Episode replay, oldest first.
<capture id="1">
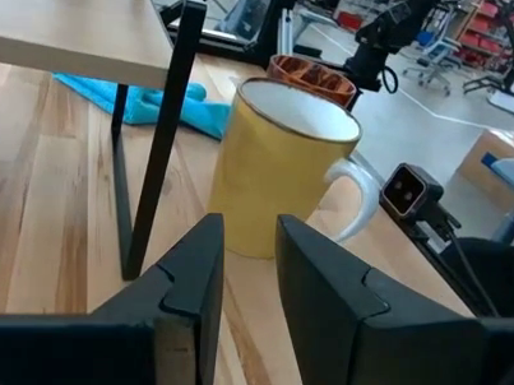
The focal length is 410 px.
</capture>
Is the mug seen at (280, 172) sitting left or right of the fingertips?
Right.
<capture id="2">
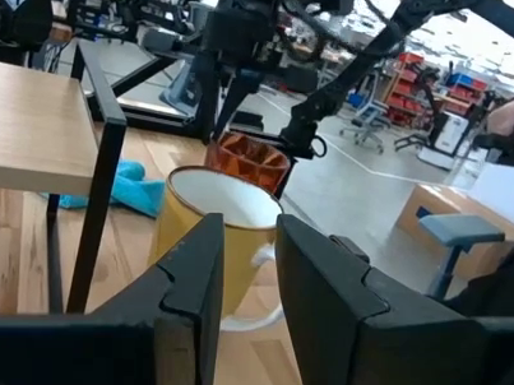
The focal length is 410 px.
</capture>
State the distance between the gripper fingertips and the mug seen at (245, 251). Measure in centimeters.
18.8 centimetres.
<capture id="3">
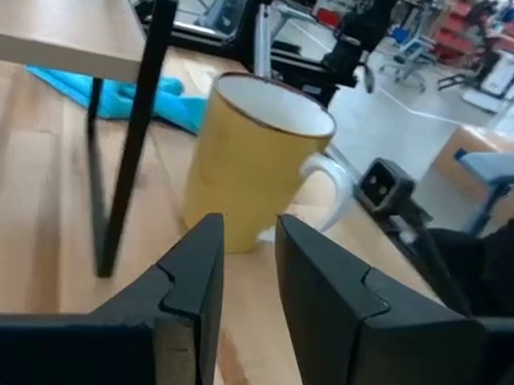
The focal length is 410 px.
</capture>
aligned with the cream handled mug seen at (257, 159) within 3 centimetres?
No.
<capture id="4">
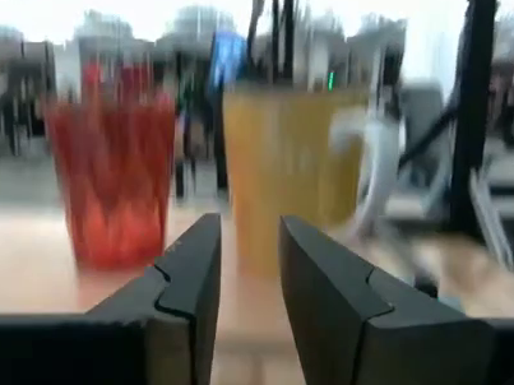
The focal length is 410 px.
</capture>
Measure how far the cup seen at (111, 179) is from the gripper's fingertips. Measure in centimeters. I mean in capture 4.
16.9 centimetres.
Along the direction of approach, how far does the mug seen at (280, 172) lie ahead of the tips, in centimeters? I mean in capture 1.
16.3 centimetres.
